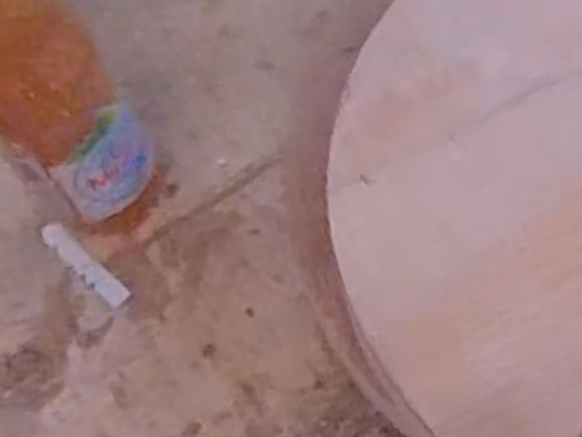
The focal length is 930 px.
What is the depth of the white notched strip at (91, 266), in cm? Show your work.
Endpoints: (44, 225), (123, 303)
Real size ~ 7.9 cm
Size in the image = sqrt((123 - 44)**2 + (303 - 225)**2) = 111 px
Distance from the camera = focal length * real size / size in the image = 930 * 7.9 / 111 = 66.2 cm
